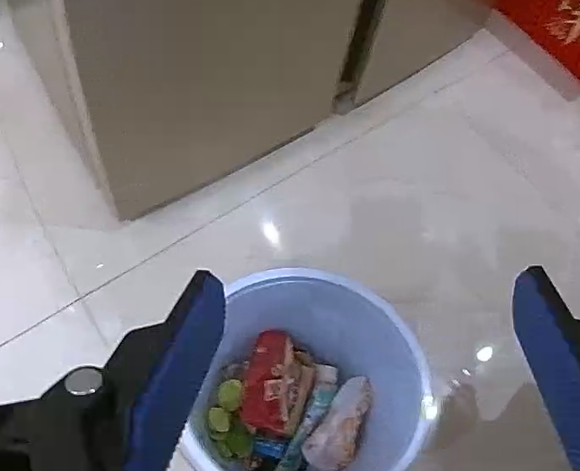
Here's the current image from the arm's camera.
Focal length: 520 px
- the round pale-blue plastic trash bin @ (310, 392) camera distance: 62.0 centimeters
- point-to-point distance the surface at (244, 432)–the surface at (287, 309): 17.5 centimeters
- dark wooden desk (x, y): Not in the image
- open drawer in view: NO
